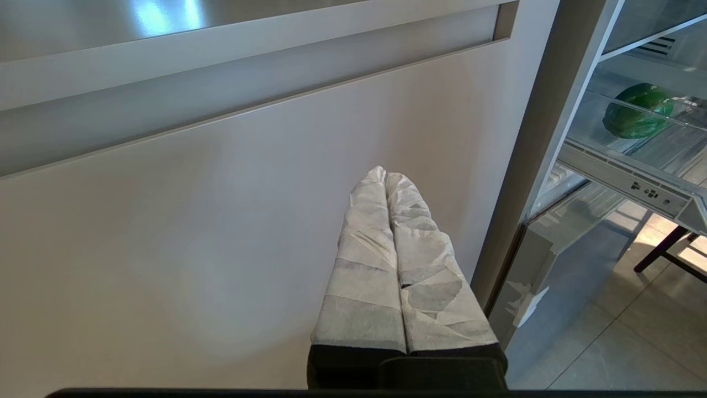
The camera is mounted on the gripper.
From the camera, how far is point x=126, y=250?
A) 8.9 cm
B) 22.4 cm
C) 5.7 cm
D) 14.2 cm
B)

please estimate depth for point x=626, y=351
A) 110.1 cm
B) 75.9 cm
A)

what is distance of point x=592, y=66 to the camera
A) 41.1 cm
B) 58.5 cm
A)

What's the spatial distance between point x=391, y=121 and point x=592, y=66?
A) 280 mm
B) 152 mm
A)

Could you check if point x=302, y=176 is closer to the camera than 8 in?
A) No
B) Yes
A)

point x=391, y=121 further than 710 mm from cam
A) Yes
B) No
B)

